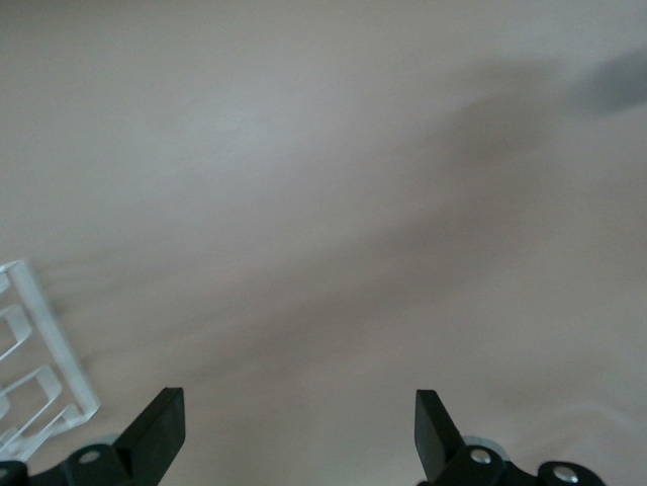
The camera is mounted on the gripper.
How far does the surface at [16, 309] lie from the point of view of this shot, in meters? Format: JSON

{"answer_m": 0.506}

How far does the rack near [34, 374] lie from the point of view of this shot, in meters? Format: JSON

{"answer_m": 0.520}

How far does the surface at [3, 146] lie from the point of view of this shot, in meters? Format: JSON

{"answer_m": 0.477}

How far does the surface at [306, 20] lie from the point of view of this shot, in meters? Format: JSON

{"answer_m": 0.510}

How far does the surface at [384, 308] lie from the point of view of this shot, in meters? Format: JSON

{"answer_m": 0.586}

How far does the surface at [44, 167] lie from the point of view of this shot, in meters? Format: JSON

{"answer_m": 0.488}

